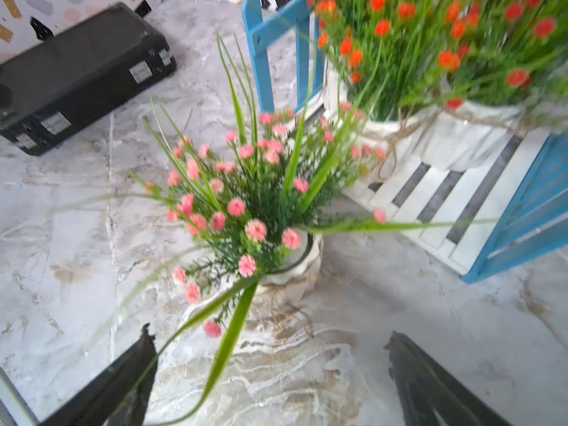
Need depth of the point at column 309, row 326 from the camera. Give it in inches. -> 9.7in
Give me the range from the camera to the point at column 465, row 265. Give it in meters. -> 0.242m
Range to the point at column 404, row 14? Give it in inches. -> 6.3in
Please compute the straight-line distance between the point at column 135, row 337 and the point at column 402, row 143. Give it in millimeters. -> 334mm
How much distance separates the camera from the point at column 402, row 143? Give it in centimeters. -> 23.5cm
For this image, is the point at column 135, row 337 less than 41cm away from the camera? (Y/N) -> Y
